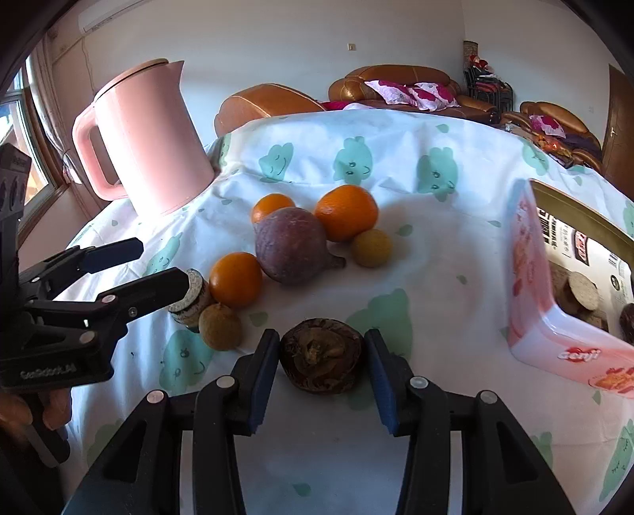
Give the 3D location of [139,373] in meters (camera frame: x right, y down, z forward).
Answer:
(-0.130, 0.073, 0.128)

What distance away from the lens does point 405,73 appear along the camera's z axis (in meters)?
1.958

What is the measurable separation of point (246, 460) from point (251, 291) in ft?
0.327

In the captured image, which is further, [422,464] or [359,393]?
[359,393]

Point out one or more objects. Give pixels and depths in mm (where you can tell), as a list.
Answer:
- pink kettle (151, 139): 214 mm
- table (456, 277): 143 mm
- pink open tin (555, 309)
- large purple round fruit (291, 246): 133 mm
- dark brown wrinkled fruit (321, 355): 100 mm

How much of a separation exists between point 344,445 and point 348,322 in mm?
69

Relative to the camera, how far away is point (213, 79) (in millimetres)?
1448

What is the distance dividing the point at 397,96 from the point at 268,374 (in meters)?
2.401

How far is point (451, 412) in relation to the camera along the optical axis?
0.202 feet

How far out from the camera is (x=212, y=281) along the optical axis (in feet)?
0.470

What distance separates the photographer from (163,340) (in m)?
0.145

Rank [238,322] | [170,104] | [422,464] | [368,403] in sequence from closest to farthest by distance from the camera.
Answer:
[422,464]
[368,403]
[238,322]
[170,104]

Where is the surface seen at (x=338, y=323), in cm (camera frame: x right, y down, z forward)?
(0.9, 2.4, 11.2)

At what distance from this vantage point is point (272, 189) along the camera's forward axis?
0.249 meters

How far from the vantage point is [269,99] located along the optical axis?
0.943m

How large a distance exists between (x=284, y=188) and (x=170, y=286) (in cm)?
17.6

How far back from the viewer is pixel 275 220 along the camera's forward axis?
0.138m

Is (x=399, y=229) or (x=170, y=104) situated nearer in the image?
(x=399, y=229)
